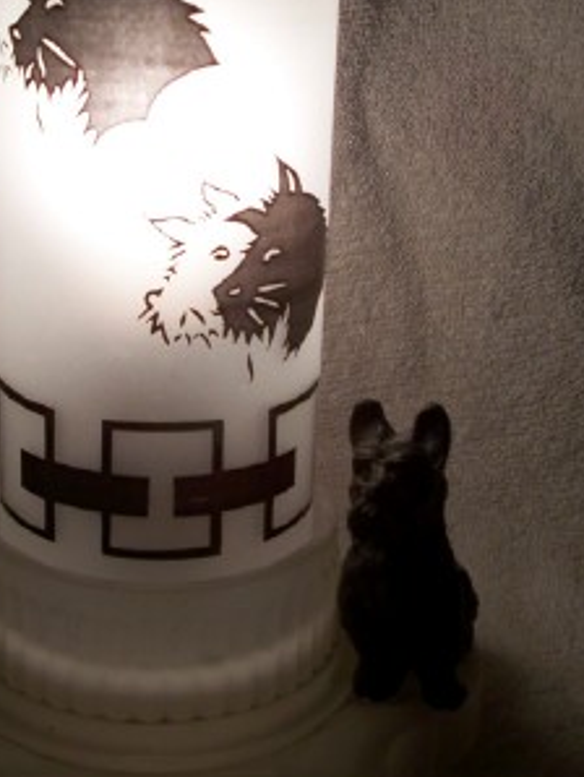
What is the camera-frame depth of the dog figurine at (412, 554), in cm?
37.3
